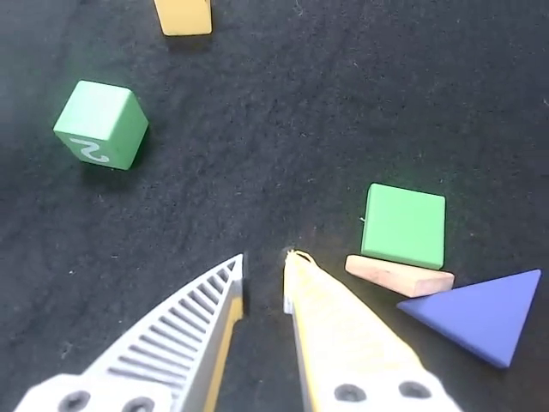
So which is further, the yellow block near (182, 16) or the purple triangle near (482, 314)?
The yellow block
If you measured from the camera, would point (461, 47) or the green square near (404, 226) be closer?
The green square near (404, 226)
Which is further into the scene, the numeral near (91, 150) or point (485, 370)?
The numeral near (91, 150)
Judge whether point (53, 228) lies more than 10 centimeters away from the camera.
Yes
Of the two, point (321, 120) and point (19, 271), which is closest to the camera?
Point (19, 271)
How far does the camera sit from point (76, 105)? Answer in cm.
18 centimeters
